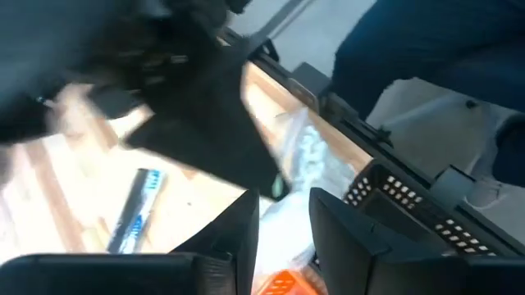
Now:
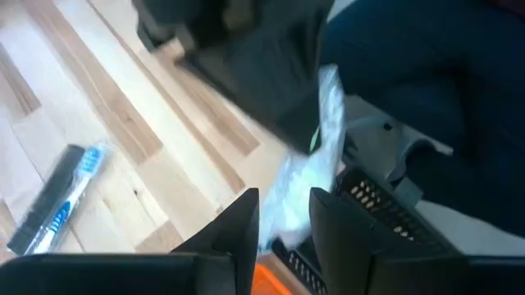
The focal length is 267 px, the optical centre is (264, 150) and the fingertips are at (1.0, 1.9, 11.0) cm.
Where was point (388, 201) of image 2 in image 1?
[419, 197]
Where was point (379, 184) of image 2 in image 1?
[406, 179]
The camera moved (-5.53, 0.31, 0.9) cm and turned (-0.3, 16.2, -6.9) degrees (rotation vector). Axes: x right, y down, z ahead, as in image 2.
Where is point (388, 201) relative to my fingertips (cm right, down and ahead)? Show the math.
Same point in image 1: (419, 197)
Lens distortion: small
Corrected for the turn = (419, 197) rotated by (0.3, -16.2, 6.9) degrees = (325, 203)
Shift in x = 325 - 388 = -63 px
Pixels from centre = 325 - 264 = 61 px
Depth = (focal length · move right - pixels from centre · move ahead) / shift = (267 · (-5.53) - 61 · 0.9) / (-63) = (-1476.51 - 54.9) / (-63) = -1531.41 / (-63) = 24.3 cm
Right of the camera = (x - centre x) · depth / focal length = (388 - 264) · 24.3 / 267 = 11.3 cm
Down from the camera = (y - centre y) · depth / focal length = (201 - 150) · 24.3 / 267 = 4.6 cm
From the fingertips = (right, down, depth) - fingertips = (11.3, 4.6, 24.3) - (1.0, 1.9, 11.0) = (10.3, 2.7, 13.3) cm
If I closed now, would that point be between the fingertips? no
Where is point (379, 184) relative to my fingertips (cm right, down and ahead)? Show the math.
Same point in image 1: (406, 179)
Lens distortion: small
Corrected for the turn = (406, 179) rotated by (0.3, -16.2, 6.9) degrees = (316, 186)
Shift in x = 316 - 379 = -63 px
Pixels from centre = 316 - 264 = 52 px
Depth = (focal length · move right - pixels from centre · move ahead) / shift = (267 · (-5.53) - 52 · 0.9) / (-63) = (-1476.51 - 46.8) / (-63) = -1523.31 / (-63) = 24.2 cm
Right of the camera ≈ 10.6 cm
Down from the camera ≈ 3.2 cm
From the fingertips = (right, down, depth) - fingertips = (10.6, 3.2, 24.2) - (1.0, 1.9, 11.0) = (9.6, 1.3, 13.2) cm
If I closed now, would that point be between the fingertips? no
